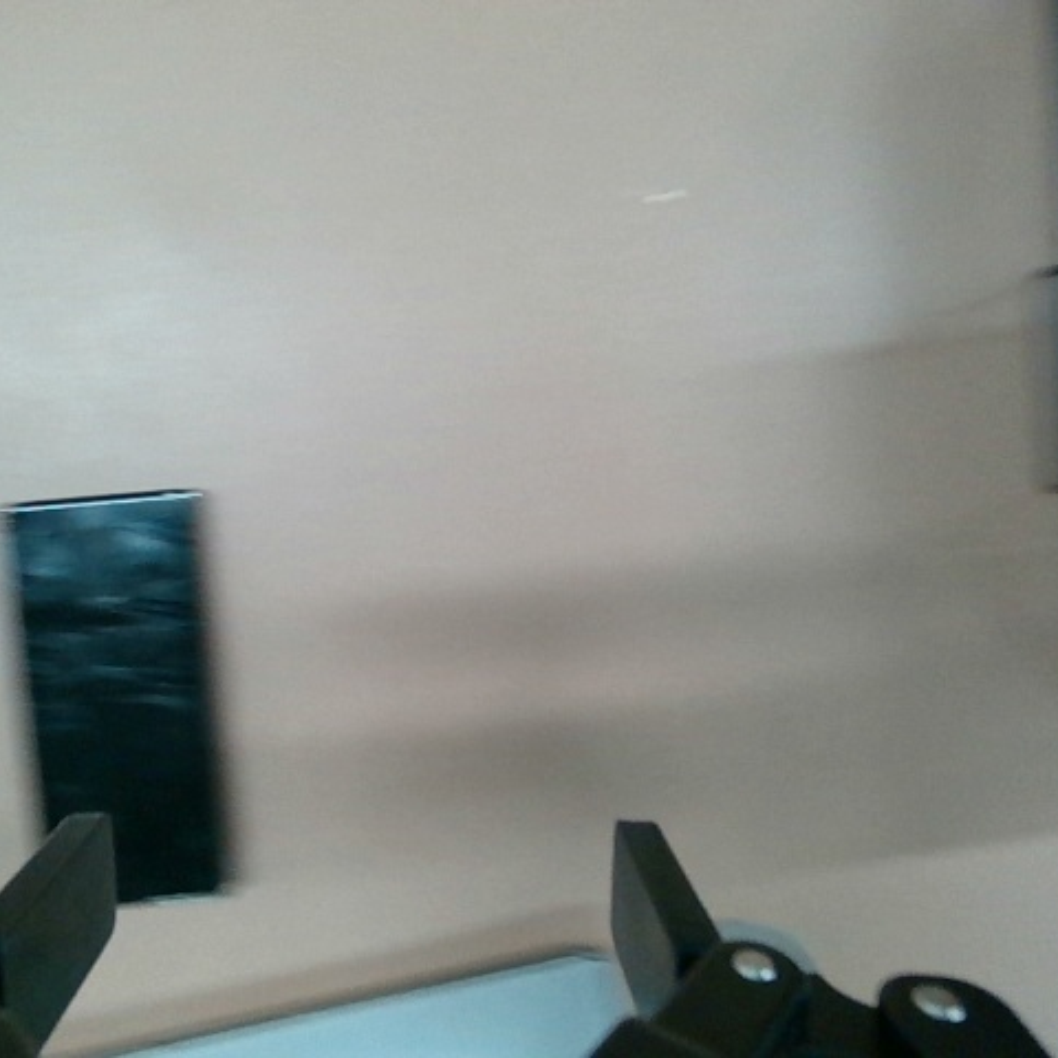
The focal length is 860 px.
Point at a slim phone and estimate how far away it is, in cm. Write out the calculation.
Position in the image: (109, 567)
Edges: (102, 496), (131, 900)
Apparent size = sqrt((131 - 102)^2 + (900 - 496)^2) = 405 px
Actual size: about 16.1 cm
Depth = focal length * actual size / apparent size = 860 * 16.1 / 405 = 34.2 cm
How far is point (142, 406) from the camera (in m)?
0.323
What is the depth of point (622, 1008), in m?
0.346
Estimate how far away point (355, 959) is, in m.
0.345
